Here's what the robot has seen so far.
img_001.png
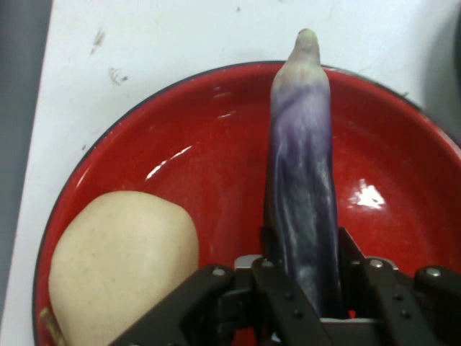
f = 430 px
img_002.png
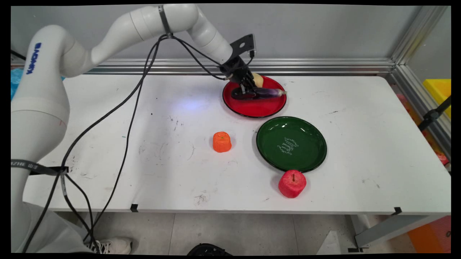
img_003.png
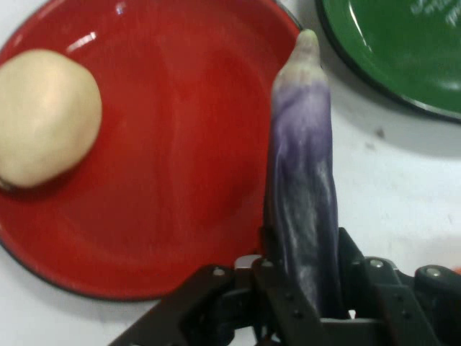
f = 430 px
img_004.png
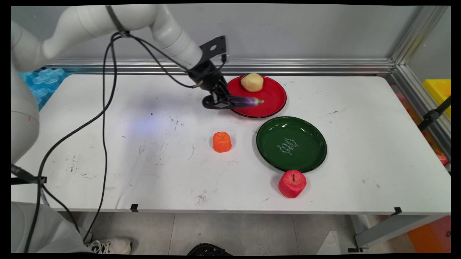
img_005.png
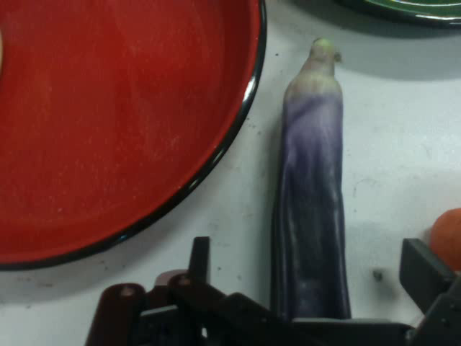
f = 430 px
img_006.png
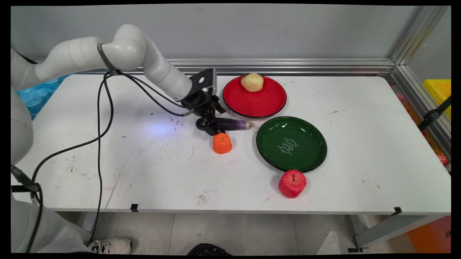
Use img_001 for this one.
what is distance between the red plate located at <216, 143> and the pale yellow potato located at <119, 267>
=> 0.102 m
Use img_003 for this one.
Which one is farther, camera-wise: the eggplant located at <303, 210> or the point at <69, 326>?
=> the point at <69, 326>
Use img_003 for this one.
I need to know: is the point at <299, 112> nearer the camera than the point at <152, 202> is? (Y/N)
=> Y
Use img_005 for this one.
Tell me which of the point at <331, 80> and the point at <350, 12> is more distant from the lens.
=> the point at <350, 12>
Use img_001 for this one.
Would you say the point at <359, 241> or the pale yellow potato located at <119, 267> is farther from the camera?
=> the point at <359, 241>
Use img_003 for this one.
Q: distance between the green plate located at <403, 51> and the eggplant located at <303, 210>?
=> 0.203 m
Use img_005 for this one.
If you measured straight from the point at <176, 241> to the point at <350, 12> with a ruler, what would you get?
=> 0.162 m
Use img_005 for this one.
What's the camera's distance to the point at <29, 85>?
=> 0.262 m
